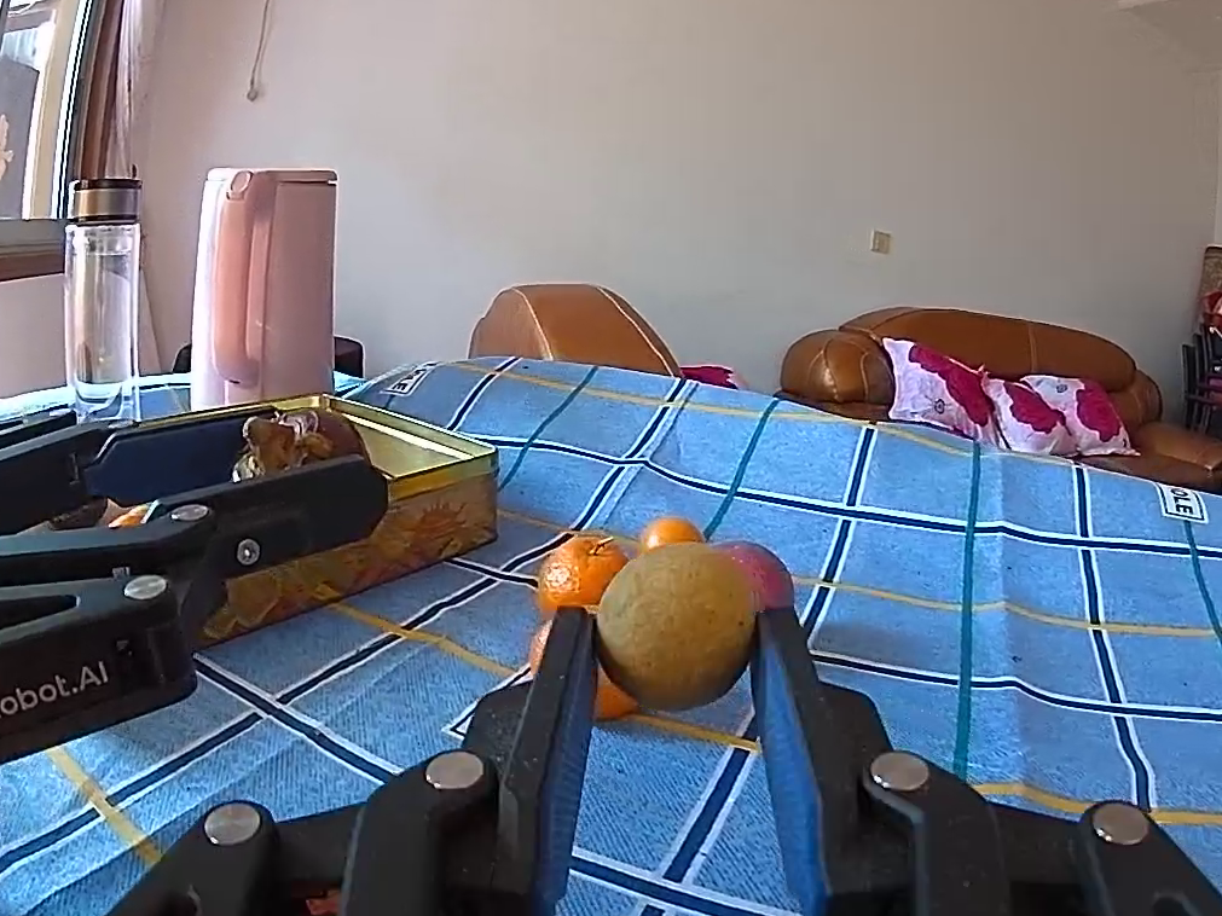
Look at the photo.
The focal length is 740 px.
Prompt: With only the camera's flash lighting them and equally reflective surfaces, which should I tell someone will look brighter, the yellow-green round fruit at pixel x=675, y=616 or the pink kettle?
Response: the yellow-green round fruit

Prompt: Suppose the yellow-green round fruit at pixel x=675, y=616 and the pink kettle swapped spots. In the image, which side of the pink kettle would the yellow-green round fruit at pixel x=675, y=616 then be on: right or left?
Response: left

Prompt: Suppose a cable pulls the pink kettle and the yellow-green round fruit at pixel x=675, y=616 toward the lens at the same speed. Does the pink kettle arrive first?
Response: no

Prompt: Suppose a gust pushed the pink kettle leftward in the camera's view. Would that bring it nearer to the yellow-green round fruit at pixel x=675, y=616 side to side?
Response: no

